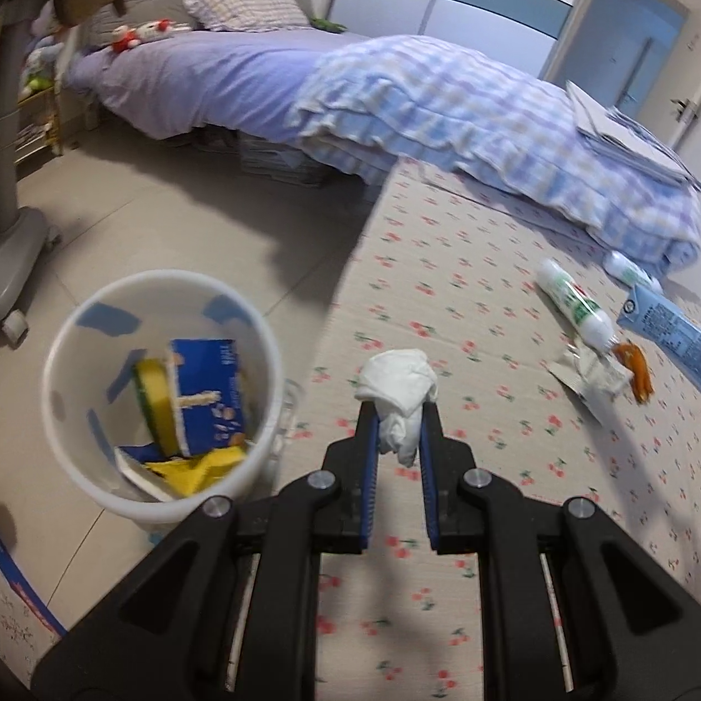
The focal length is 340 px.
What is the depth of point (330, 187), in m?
0.931
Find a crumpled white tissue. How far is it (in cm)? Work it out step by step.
Location: (399, 381)
Endpoints: (356, 388), (422, 411)
Apparent size = √((422 − 356)² + (411 − 388)²) = 70 px
Real size ≈ 2.4 cm
Depth = focal length × real size / apparent size = 340 × 2.4 / 70 = 11.7 cm
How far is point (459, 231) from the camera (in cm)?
37.0
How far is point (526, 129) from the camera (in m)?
0.398
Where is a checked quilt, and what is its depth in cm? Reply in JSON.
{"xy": [468, 118], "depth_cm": 41.4}
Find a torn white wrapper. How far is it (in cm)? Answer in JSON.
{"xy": [596, 381], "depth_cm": 26.6}
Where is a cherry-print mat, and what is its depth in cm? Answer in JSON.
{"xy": [468, 562], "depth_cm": 16.0}
